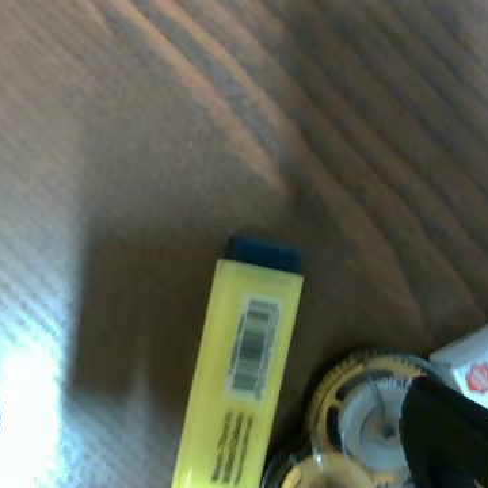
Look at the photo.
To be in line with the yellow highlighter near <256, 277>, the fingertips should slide 2cm right.
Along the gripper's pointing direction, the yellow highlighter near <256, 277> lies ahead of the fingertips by 4cm.
